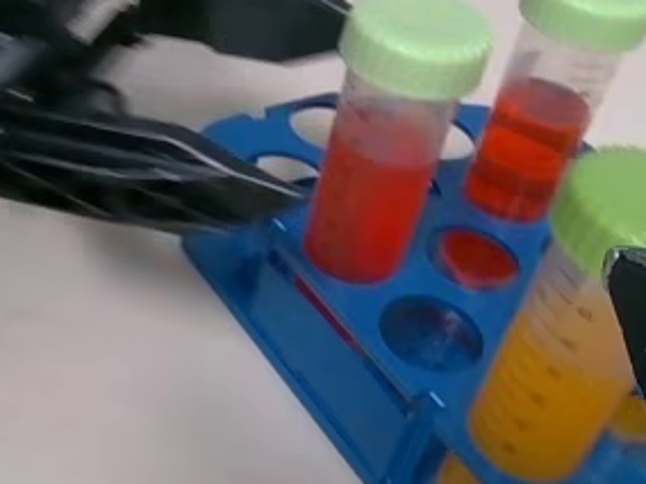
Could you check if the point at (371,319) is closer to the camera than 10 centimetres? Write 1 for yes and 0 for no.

0

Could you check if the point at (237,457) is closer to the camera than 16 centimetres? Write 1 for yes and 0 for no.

0

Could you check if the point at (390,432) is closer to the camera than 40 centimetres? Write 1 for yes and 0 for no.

1

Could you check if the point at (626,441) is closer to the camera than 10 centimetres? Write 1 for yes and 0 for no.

0

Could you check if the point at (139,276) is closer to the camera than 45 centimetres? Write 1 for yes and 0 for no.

1

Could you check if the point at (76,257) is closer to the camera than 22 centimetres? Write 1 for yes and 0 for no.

0

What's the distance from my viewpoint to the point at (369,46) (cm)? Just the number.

20.9

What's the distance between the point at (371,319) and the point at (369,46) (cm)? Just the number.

7.5

